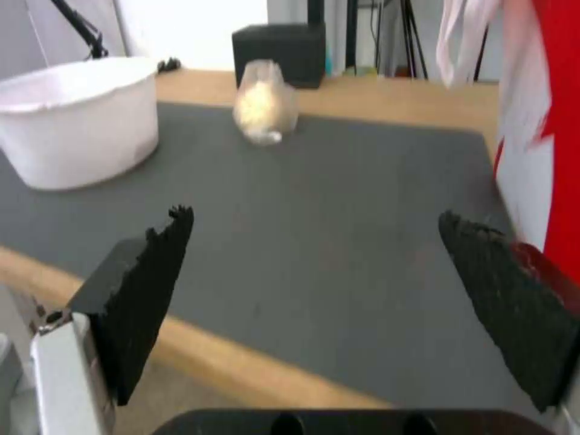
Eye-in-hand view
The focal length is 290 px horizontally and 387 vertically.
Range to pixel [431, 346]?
219mm
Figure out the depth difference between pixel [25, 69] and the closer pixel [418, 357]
826mm
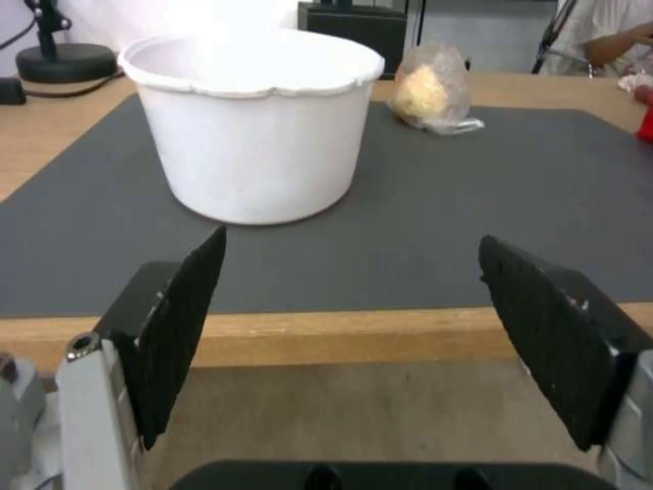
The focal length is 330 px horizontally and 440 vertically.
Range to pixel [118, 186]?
309mm
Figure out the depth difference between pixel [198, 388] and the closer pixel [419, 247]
817mm
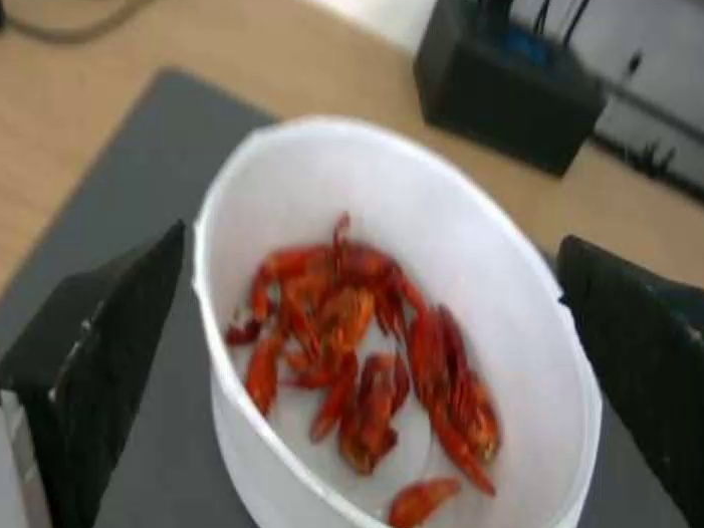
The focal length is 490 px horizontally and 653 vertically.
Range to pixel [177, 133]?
427mm
